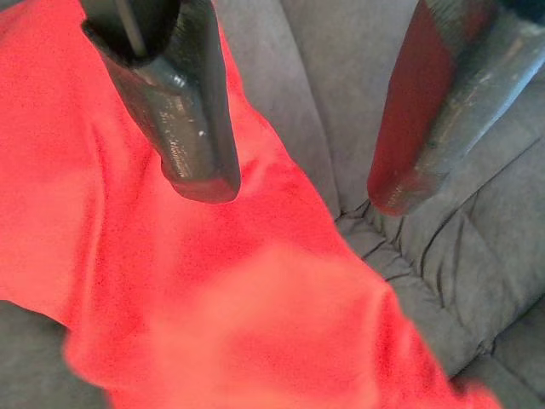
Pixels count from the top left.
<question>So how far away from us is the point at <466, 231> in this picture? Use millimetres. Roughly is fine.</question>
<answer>Somewhere near 611 millimetres.</answer>
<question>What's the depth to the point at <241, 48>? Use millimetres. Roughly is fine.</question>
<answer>It's about 393 millimetres away.</answer>
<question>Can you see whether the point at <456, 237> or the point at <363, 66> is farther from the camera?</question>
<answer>That would be the point at <456, 237>.</answer>
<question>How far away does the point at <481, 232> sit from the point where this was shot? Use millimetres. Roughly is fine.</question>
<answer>604 millimetres, roughly.</answer>
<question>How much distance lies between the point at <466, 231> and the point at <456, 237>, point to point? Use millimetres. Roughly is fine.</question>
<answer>About 21 millimetres apart.</answer>
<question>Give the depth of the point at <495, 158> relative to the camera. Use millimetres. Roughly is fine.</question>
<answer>Roughly 642 millimetres.</answer>
